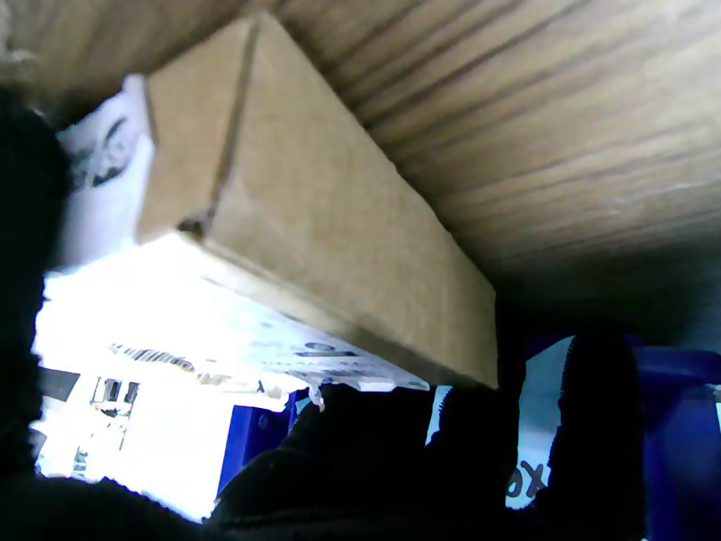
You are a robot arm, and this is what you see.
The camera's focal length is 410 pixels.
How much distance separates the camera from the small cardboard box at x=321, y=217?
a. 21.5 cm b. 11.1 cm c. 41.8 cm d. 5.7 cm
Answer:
d
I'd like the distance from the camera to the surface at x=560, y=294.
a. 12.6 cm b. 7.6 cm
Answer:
a
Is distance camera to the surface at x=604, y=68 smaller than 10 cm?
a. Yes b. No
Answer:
a
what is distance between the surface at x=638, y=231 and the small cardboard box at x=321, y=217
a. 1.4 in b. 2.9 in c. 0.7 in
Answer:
b
